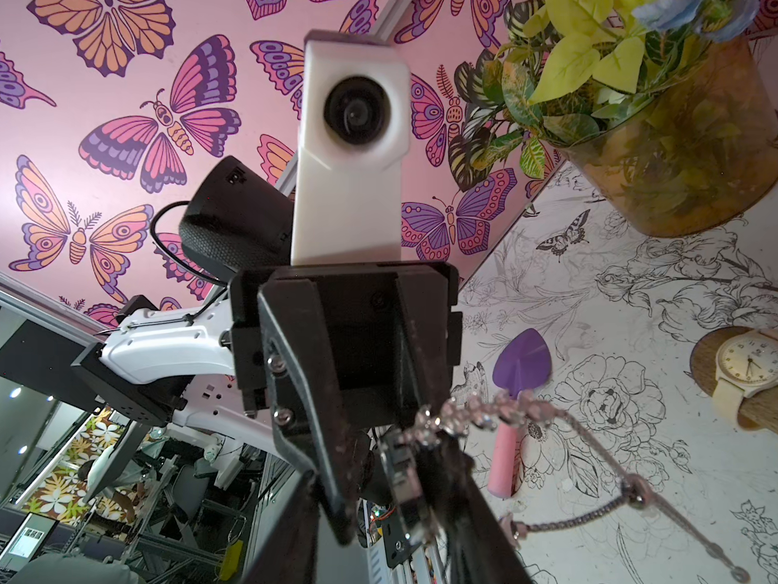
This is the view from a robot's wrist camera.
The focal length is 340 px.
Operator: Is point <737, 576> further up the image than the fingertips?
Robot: No
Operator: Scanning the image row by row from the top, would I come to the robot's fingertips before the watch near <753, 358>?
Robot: No
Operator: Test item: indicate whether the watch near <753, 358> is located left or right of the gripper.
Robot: Right
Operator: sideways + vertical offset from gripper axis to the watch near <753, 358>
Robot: 226 mm right, 37 mm down
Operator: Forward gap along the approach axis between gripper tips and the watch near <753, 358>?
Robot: Roughly 110 mm
